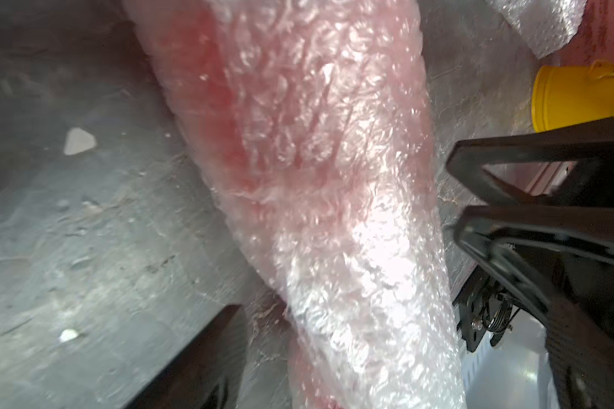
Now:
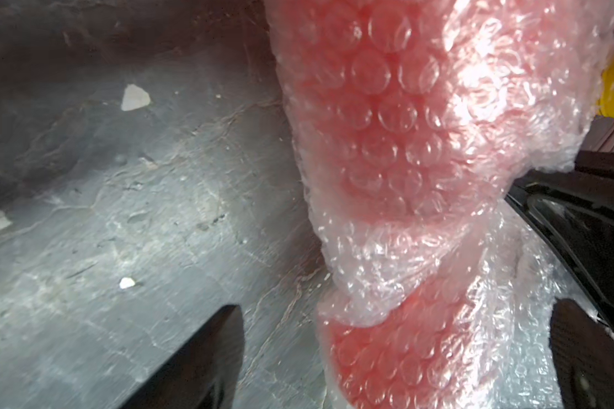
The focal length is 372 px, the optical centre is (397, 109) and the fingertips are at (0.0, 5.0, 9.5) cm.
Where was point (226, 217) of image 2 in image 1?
[177, 257]
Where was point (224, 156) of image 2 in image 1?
[174, 195]
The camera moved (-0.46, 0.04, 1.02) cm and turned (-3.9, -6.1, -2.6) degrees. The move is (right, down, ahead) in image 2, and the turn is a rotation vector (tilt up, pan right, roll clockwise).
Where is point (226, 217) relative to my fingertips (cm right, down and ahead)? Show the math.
In image 1: (177, 257)
Lens distortion: small
With the camera's turn undone = (177, 257) rotated by (3.9, 6.1, 2.6) degrees = (226, 213)
Parallax in y = 213 - 217 = -4 px, too small to triangulate
Depth by eye ~ 15.6 cm
Right of the camera ~ -7.2 cm
Down from the camera ~ 4.2 cm
Offset = (right, down, depth) - fingertips = (-7.2, 4.2, 15.6) - (0.0, 5.0, 9.5) = (-7.2, -0.8, 6.1) cm
Between the fingers? no
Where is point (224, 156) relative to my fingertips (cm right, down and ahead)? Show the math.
In image 1: (174, 195)
Lens distortion: small
With the camera's turn undone = (174, 195) rotated by (3.9, 6.1, 2.6) degrees = (224, 156)
Parallax in x = 224 - 224 = 0 px, too small to triangulate
Depth by eye ~ 15.0 cm
Right of the camera = (x - centre x) * depth / focal length = (224 - 397) * 15.0 / 372 = -7.0 cm
Down from the camera = (y - centre y) * depth / focal length = (156 - 109) * 15.0 / 372 = 1.9 cm
Offset = (right, down, depth) - fingertips = (-7.0, 1.9, 15.0) - (0.0, 5.0, 9.5) = (-7.0, -3.1, 5.5) cm
Between the fingers? no
